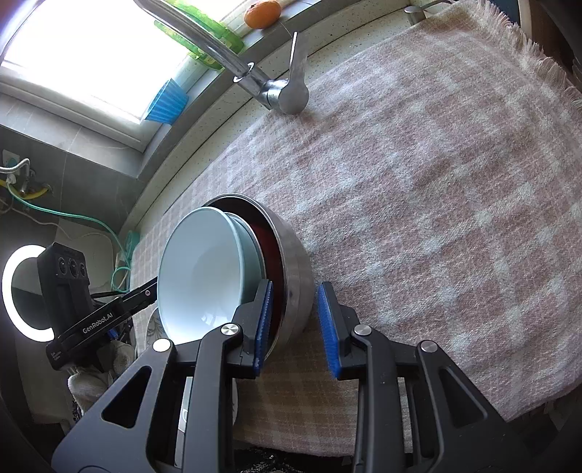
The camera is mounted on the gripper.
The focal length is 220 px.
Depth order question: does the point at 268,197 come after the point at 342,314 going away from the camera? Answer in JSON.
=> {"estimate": true}
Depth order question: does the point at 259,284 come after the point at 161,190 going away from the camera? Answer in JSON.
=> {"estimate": false}
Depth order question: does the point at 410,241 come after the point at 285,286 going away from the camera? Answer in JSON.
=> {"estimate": true}
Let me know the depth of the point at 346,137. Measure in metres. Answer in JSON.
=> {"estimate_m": 0.205}
